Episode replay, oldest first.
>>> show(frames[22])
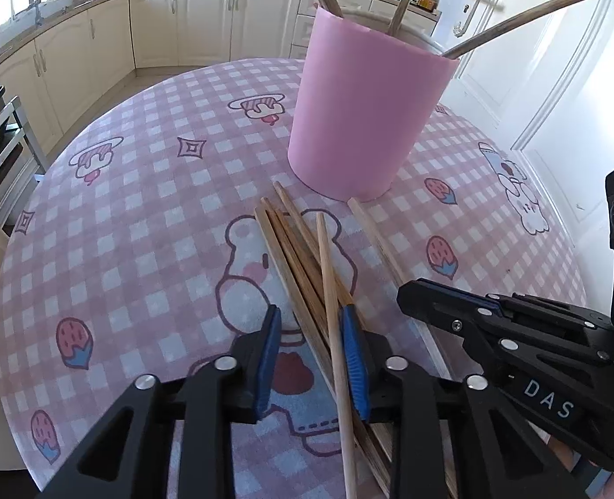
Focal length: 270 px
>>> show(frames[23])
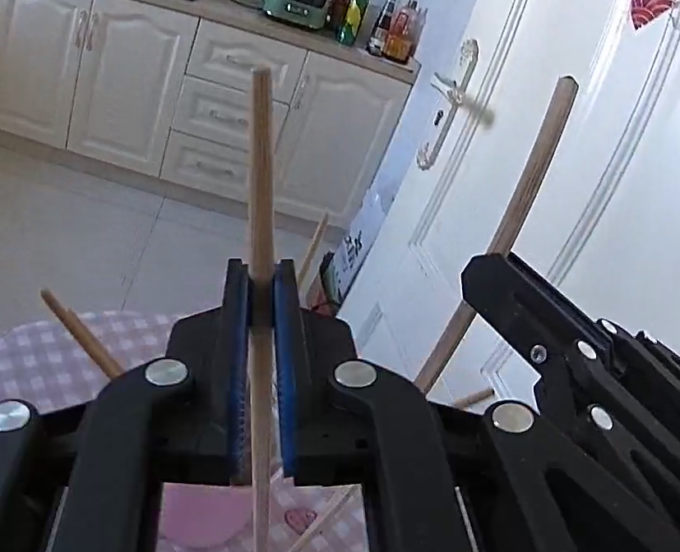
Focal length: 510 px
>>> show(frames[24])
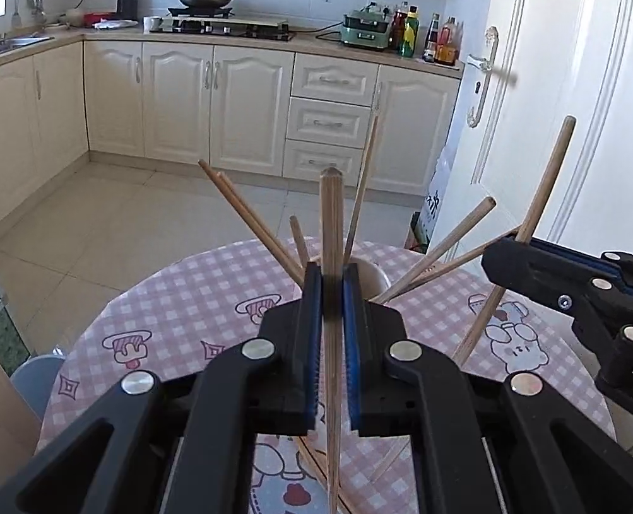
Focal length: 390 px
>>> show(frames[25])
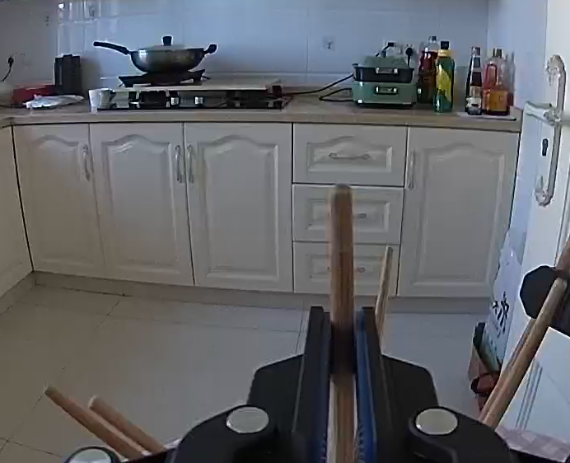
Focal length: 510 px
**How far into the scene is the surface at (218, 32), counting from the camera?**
2.158 m

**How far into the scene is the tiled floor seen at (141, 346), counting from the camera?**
1.740 m

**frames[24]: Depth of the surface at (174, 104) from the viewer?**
1.799 m

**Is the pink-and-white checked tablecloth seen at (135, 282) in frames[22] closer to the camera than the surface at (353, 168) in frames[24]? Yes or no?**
yes

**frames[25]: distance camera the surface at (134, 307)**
1.987 m

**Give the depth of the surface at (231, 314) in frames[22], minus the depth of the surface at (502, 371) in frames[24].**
-0.256 m

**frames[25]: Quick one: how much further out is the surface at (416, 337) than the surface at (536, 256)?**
0.953 m

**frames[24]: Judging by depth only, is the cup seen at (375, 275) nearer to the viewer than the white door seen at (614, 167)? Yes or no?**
yes

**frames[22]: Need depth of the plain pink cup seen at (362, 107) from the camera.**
0.114 m

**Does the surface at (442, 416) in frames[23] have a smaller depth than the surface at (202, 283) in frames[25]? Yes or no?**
yes

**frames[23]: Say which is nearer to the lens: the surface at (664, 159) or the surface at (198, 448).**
the surface at (198, 448)

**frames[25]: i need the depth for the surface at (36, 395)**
1.442 m

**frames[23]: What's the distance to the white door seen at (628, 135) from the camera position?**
0.499 m

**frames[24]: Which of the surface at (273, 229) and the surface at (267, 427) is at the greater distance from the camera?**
the surface at (273, 229)

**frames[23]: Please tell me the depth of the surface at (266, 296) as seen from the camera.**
0.119 m

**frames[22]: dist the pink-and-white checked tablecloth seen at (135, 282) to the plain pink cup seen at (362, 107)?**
0.144 m

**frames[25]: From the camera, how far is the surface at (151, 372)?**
1.600 m

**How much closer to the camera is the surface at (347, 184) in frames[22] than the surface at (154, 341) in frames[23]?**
0.298 m

